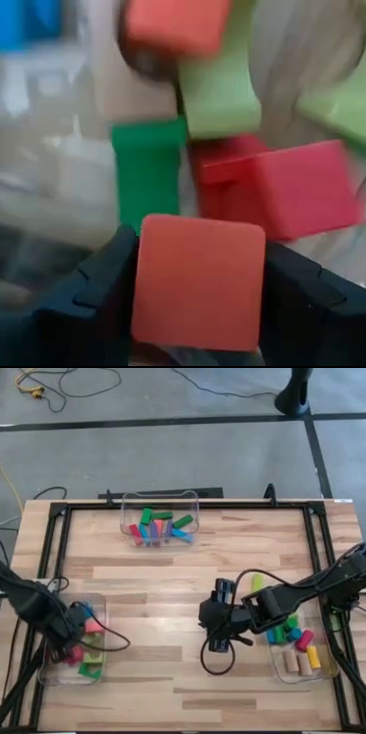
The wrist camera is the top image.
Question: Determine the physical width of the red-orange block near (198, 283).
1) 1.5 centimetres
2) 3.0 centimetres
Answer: 2) 3.0 centimetres

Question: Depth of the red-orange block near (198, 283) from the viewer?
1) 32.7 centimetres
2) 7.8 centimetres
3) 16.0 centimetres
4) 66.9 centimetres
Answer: 2) 7.8 centimetres

